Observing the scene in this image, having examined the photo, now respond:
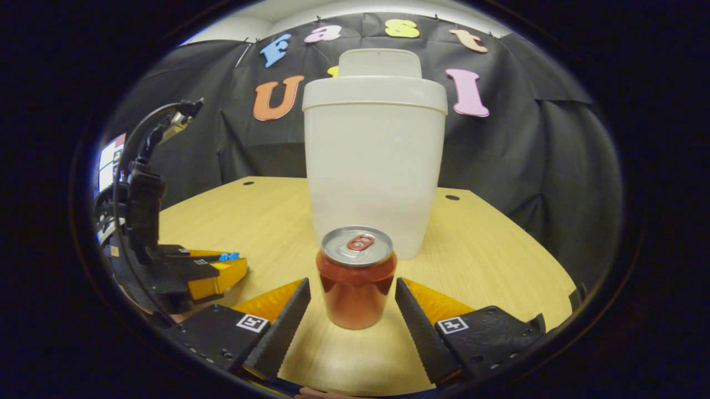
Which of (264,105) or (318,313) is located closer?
(318,313)

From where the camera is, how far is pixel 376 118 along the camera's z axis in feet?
0.631

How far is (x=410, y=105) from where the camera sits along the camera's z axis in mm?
176

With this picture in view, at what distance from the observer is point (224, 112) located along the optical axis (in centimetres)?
74.7

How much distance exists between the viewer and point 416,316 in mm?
87

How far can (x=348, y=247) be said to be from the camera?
0.128 metres

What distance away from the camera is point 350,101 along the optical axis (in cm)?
18.7

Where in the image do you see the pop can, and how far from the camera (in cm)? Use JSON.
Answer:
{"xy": [356, 277], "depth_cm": 11.3}

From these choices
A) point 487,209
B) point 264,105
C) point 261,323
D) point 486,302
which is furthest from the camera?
point 264,105

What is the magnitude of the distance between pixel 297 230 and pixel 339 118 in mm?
256

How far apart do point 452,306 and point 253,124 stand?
1.127 meters

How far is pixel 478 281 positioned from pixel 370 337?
185 mm

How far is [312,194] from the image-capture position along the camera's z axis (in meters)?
0.258

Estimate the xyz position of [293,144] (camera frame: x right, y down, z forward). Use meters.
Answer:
(-0.316, -0.336, 0.785)

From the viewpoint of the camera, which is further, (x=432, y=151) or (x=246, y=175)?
(x=246, y=175)

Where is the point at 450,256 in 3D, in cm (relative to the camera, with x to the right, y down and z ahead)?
(16.4, 10.4, 27.0)

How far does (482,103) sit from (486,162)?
12.13 inches

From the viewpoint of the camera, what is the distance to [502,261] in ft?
0.755
